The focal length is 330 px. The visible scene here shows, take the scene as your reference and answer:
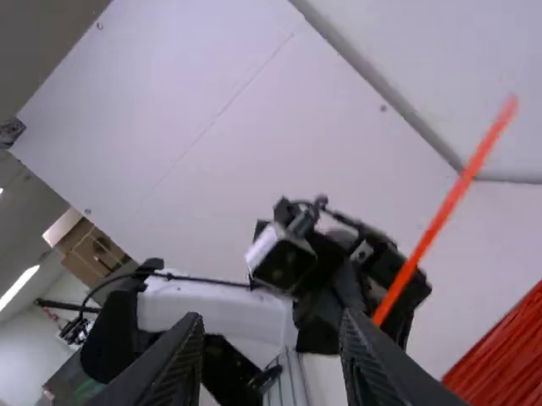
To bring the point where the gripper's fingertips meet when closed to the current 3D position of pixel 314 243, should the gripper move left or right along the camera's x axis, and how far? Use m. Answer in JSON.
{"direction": "right", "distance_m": 0.034}

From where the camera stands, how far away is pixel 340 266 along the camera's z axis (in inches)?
10.28

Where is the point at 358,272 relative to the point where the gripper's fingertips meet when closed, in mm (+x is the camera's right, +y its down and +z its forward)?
(64, 14, 152)

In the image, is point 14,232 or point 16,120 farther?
point 14,232

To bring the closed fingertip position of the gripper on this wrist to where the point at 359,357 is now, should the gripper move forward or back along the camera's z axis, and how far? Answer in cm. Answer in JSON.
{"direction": "back", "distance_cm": 1.7}

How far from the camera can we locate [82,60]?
2.737ft

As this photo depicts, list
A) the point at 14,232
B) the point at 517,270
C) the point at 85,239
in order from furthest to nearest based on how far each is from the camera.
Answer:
1. the point at 14,232
2. the point at 85,239
3. the point at 517,270

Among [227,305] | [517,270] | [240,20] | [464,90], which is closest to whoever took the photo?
[227,305]

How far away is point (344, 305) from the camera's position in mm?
234

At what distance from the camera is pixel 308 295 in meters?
0.275

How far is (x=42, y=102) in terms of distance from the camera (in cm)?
84.4

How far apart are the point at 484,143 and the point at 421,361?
19.67 inches

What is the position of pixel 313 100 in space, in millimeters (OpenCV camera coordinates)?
(108, -278, 863)

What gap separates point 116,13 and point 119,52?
9.6 cm

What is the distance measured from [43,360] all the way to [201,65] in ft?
14.038

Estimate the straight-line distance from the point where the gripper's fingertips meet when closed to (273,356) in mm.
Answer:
918

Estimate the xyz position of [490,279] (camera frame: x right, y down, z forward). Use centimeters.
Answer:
(39.0, 13.0, 58.6)

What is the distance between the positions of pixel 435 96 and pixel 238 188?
0.519 meters

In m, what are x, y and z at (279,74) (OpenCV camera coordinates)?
(0.018, -0.340, 0.852)

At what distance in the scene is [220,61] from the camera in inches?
33.18

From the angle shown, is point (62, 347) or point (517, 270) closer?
point (517, 270)

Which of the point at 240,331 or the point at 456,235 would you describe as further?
the point at 456,235

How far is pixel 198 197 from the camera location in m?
0.877

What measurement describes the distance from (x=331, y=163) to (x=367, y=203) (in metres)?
0.146

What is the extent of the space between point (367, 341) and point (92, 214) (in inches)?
37.11

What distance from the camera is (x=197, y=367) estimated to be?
89mm

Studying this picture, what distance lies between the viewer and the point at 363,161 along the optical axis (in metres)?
0.885
